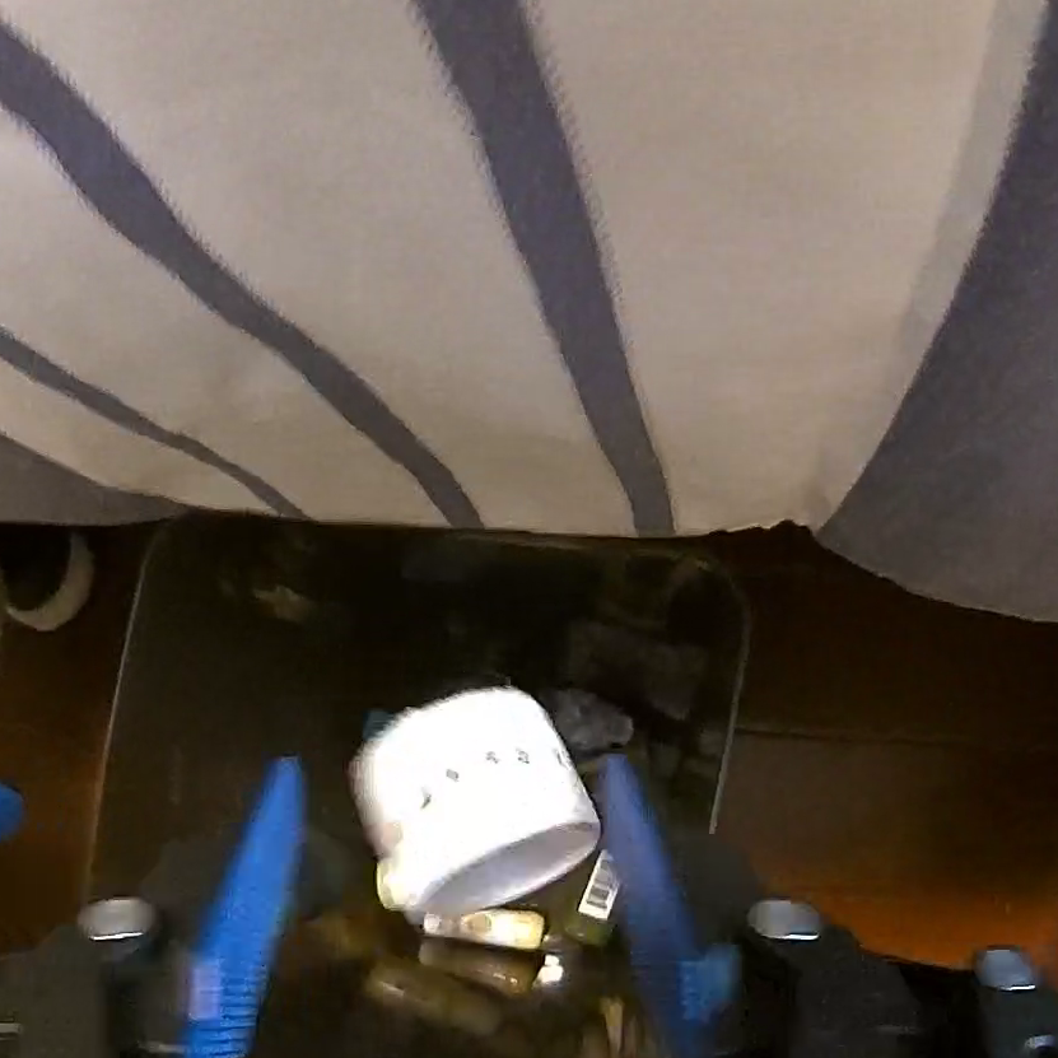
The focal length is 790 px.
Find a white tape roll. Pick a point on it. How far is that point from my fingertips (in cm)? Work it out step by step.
Where the fingertips would meet: pixel (448, 797), depth ≈ 12.9 cm
White tape roll: pixel (476, 814), depth ≈ 9.1 cm
Forward = object depth - fingertip depth = 9.1 - 12.9 = -3.8 cm
Right of the fingertips ≈ 0.3 cm
Down from the fingertips ≈ -0.9 cm
Total distance = √(forward² + right² + down²) = √((-3.8)² + 0.3² + (-0.9)²) = 3.9 cm
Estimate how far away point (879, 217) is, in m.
0.06
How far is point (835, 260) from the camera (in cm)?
7.3
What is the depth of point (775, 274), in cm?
7.8
